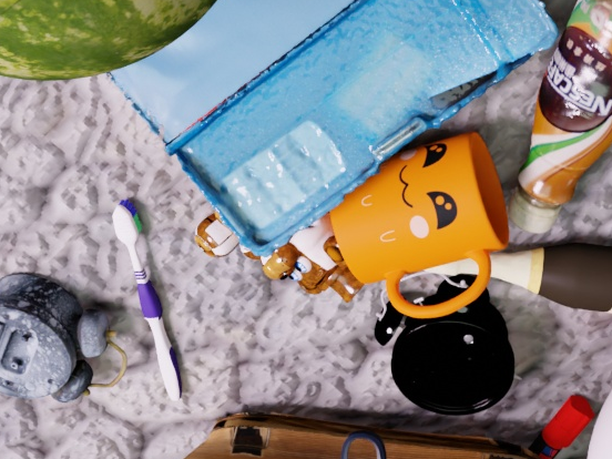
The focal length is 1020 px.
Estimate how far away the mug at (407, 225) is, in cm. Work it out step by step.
Endpoints: (344, 260), (506, 206)
Physical size ≈ 10.9 cm
Apparent size = √((506 - 344)² + (260 - 206)²) = 171 px
Depth = focal length · physical size / apparent size = 1020 · 10.9 / 171 = 65.0 cm
